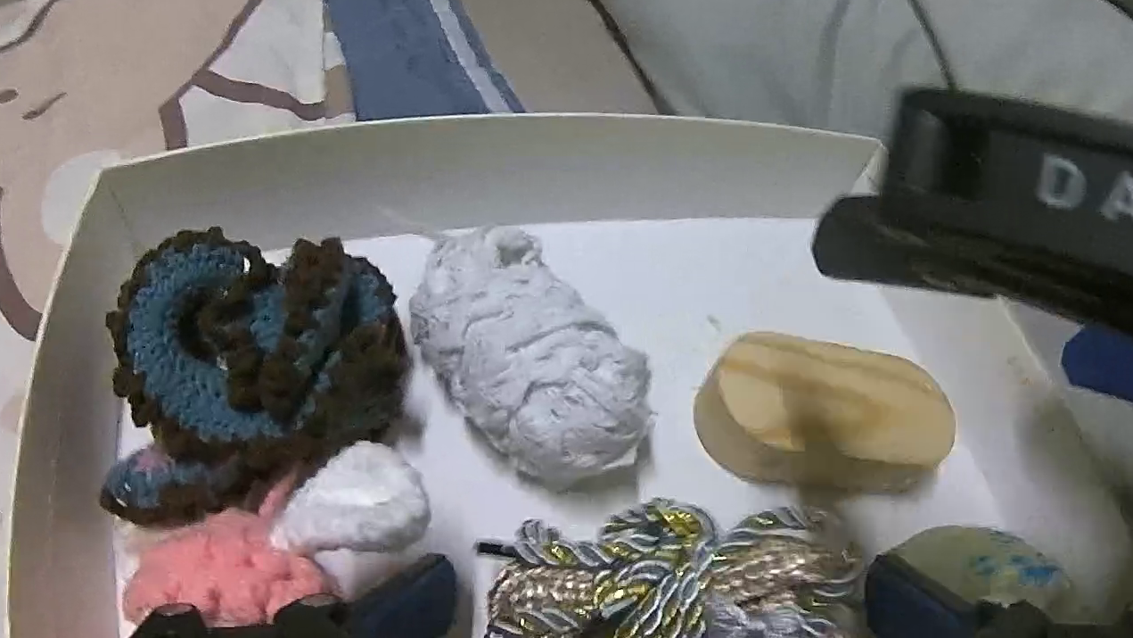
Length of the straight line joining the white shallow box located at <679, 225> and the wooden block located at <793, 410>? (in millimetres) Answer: 105 millimetres
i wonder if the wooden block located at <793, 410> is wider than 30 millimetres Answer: yes
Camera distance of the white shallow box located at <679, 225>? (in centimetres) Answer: 26.5 centimetres
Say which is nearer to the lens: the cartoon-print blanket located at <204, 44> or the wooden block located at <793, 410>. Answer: the wooden block
